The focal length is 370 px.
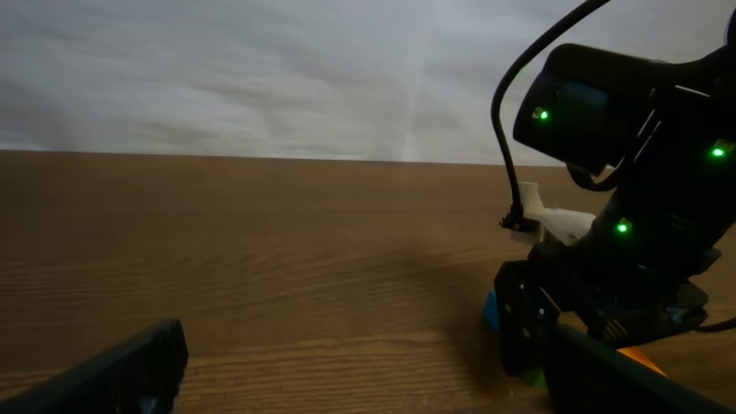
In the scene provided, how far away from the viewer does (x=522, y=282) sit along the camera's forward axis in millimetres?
264

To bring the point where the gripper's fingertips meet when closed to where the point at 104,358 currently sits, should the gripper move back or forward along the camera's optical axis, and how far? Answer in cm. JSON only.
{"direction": "back", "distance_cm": 2.3}

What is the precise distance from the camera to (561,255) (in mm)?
260

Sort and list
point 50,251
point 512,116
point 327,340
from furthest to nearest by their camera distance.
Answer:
point 512,116 → point 50,251 → point 327,340

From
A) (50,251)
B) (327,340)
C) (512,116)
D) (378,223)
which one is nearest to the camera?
(327,340)

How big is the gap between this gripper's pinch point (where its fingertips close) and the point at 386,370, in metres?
0.223

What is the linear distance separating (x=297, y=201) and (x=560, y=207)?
42.5cm

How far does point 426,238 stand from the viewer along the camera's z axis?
0.475 meters

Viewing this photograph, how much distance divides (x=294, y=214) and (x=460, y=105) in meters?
0.363

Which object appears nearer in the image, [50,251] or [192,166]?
[50,251]

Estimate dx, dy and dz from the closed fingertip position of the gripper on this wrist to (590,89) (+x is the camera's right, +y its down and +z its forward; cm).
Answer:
(12.7, -10.2, 10.8)

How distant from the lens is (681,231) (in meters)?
0.202

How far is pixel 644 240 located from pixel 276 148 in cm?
52.7

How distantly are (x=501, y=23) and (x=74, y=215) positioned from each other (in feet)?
2.148

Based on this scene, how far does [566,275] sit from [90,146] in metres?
0.647

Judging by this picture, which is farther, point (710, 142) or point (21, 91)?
point (21, 91)

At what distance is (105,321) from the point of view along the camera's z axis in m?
0.303

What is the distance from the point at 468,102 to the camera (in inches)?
25.69

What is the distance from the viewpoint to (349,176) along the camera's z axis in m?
0.603

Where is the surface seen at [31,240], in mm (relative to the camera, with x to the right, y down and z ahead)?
(-336, 34, 376)

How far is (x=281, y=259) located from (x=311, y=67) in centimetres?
31.9

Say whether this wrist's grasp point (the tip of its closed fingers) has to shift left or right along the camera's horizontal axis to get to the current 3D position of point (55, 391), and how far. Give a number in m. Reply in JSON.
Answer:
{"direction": "left", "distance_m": 0.052}

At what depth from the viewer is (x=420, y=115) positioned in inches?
25.48

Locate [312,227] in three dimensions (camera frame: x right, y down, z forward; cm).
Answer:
(-6.1, 2.4, 46.2)

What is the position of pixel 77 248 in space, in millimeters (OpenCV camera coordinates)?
(-288, 42, 374)

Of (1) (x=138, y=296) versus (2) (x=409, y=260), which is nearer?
(1) (x=138, y=296)

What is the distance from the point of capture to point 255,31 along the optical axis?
53.0 centimetres
